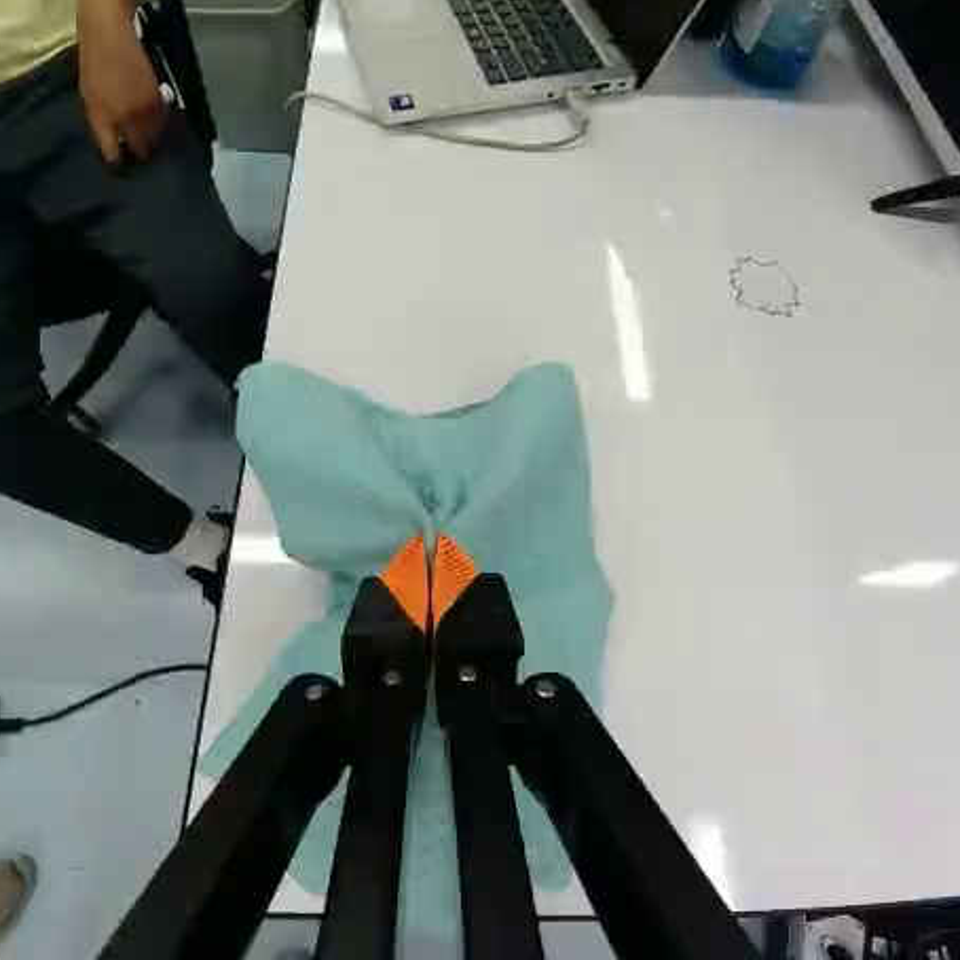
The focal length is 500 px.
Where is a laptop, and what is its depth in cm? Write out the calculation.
Location: (455, 28)
Opposite edges: (347, 33), (679, 33)
Size in pixels = 679 − 347 = 332 px
True size ≈ 27.5 cm
Distance from the camera = focal length × true size / size in pixels = 500 × 27.5 / 332 = 41.4 cm
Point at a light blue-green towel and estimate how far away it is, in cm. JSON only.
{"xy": [360, 474], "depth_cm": 19.5}
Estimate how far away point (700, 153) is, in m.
0.399
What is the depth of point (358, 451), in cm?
19.9
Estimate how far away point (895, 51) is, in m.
0.447
